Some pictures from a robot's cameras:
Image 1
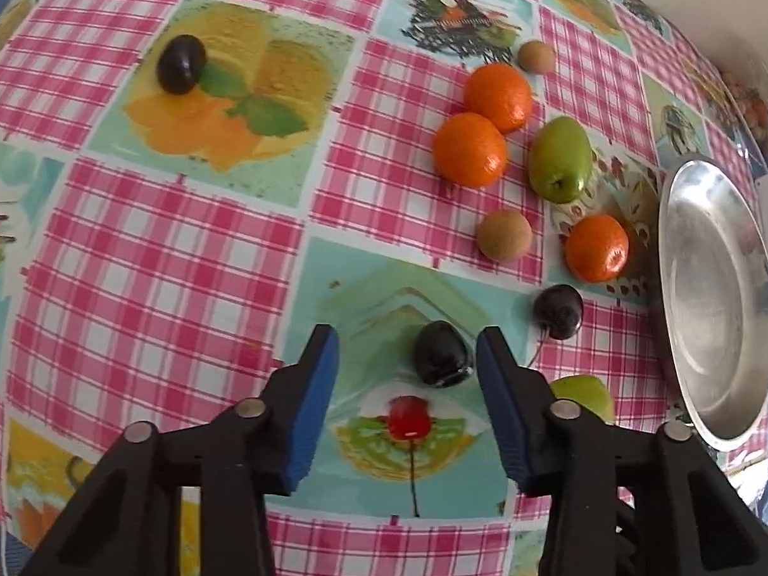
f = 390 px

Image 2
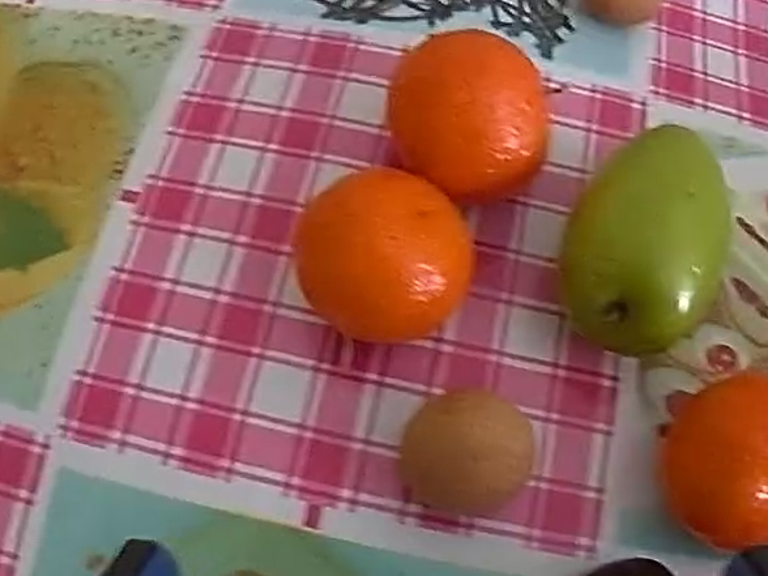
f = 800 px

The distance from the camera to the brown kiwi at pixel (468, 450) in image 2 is 15.3 cm.
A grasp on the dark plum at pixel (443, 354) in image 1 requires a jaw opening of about 2.3 cm.
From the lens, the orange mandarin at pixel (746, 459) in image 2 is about 14.9 cm away.
